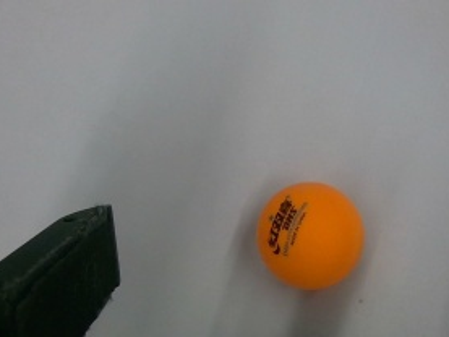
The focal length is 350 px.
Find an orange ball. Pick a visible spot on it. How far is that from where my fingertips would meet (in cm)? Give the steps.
Where the fingertips would meet: at (287, 218), depth ~ 11.4 cm
Orange ball: at (312, 230), depth ~ 12.2 cm
Forward = object depth - fingertip depth = 12.2 - 11.4 = 0.8 cm
Right of the fingertips ~ 0.9 cm
Down from the fingertips ~ 0.5 cm
Straight-line distance = sqrt(forward**2 + right**2 + down**2) = sqrt(0.8**2 + 0.9**2 + 0.5**2) = 1.3 cm
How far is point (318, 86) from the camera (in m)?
0.179
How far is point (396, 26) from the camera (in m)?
0.181
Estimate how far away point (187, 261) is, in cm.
16.7
